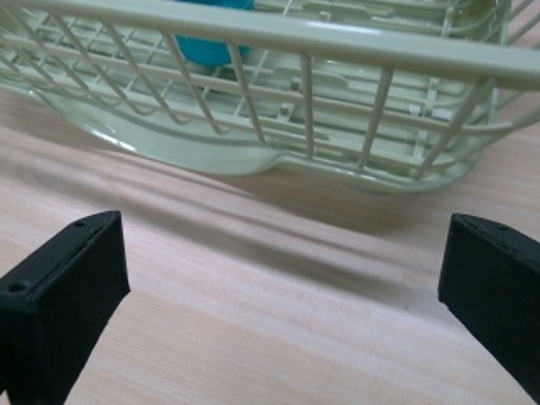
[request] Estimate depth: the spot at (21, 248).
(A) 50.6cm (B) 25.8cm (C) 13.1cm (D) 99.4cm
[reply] B
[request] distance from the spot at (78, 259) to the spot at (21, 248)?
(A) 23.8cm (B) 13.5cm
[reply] A
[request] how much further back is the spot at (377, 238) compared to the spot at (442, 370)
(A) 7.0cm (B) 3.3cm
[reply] B
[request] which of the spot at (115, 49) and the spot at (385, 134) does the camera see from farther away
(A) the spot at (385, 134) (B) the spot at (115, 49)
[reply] B
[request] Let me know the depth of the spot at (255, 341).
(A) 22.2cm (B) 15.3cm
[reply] A
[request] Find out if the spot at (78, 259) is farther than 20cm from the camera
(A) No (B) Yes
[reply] A
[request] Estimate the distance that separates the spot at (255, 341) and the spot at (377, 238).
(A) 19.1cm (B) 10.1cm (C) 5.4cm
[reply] B
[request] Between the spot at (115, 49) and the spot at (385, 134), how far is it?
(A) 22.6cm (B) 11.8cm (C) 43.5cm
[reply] A
